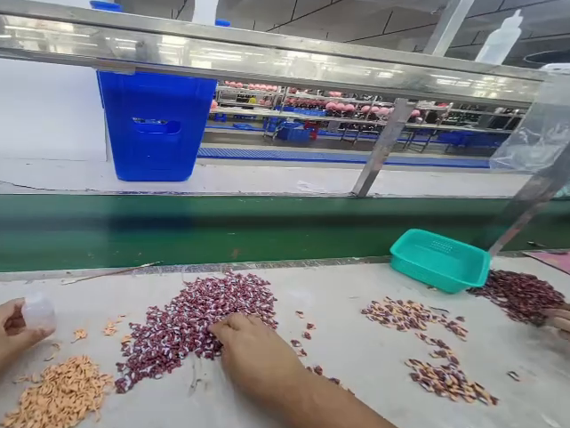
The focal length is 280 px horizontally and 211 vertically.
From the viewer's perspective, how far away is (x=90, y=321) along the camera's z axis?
36.4 cm

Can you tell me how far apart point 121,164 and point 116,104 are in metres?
0.24

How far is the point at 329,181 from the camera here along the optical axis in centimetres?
126.7

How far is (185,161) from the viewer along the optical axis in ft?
2.96

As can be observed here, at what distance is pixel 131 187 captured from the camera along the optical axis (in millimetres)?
819

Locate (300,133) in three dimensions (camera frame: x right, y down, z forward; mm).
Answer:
(276, -2169, 5950)

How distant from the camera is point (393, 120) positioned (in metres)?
1.04

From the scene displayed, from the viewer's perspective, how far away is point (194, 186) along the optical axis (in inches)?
36.18

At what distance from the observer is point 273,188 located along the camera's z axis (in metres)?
1.06

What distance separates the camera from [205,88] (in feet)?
2.48

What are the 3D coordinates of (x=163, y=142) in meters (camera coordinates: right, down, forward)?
(-0.374, -0.299, 0.811)

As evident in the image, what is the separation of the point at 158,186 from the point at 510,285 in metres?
0.92

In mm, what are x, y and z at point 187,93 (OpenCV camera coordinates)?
(-267, -453, 733)

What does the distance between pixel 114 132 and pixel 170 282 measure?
63.1 cm

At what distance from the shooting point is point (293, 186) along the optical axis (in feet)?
3.69
